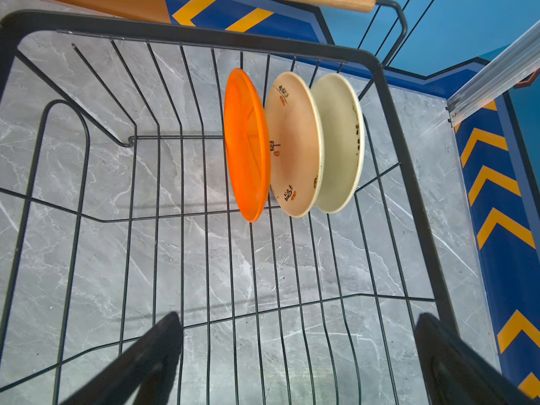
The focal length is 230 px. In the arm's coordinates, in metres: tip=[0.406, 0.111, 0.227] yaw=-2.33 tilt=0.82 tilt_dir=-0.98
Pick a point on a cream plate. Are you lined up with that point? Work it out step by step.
Cream plate: pixel (290, 111)
Spot straight below the gripper: (261, 294)
Error right in the picture ≈ 0.018 m
Error up in the picture ≈ 0.193 m
Picture right, in the arm's axes = (cos(yaw), sin(yaw)) = (cos(-2.33), sin(-2.33)) = (-0.688, -0.725)
Picture up, in the arm's axes = (-sin(yaw), cos(yaw)) = (0.725, -0.688)
Move = error right × picture right + error up × picture up = 0.018 × (-0.688, -0.725) + 0.193 × (0.725, -0.688) = (0.128, -0.146) m
Target = tip + move = (0.406, 0.111) + (0.128, -0.146) = (0.534, -0.035) m
Distance to move = √(0.128² + (-0.146)²) = 0.194 m
Lined up (within 0.02 m)? 0.194 ≥ 0.02, so no
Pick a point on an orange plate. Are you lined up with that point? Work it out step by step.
Orange plate: pixel (247, 132)
Spot straight below the gripper: (261, 294)
Error right in the picture ≈ -0.030 m
Error up in the picture ≈ 0.168 m
Picture right, in the arm's axes = (cos(yaw), sin(yaw)) = (cos(-2.33), sin(-2.33)) = (-0.688, -0.725)
Picture up, in the arm's axes = (-sin(yaw), cos(yaw)) = (0.725, -0.688)
Move = error right × picture right + error up × picture up = -0.030 × (-0.688, -0.725) + 0.168 × (0.725, -0.688) = (0.142, -0.094) m
Target = tip + move = (0.406, 0.111) + (0.142, -0.094) = (0.548, 0.017) m
Distance to move = √(0.142² + (-0.094)²) = 0.170 m
Lined up (within 0.02 m)? 0.170 ≥ 0.02, so no
